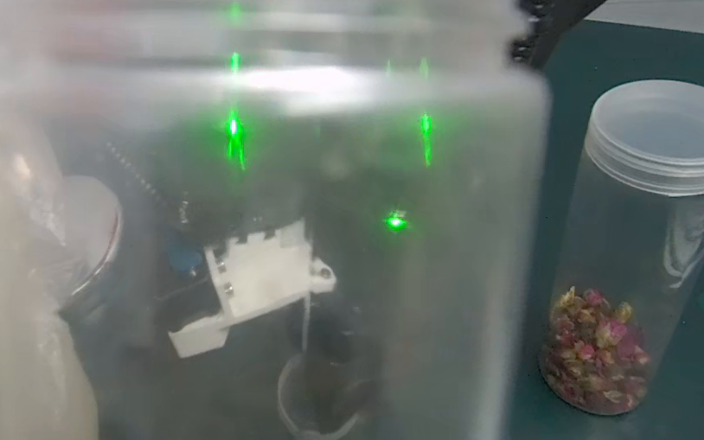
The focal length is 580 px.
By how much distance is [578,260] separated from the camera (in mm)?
329

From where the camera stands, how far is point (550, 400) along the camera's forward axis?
394 mm

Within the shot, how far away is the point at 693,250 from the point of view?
301 millimetres

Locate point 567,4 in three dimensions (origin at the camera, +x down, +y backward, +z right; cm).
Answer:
(-6.8, -21.3, 6.8)

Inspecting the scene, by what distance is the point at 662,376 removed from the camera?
0.404 meters

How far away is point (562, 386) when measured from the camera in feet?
1.272

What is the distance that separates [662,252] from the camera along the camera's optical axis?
300mm

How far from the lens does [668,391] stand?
1.306 feet

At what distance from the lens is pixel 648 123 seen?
11.21 inches

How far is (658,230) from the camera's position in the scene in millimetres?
291

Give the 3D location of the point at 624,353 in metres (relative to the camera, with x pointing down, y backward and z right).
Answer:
(0.063, -0.354, 0.133)
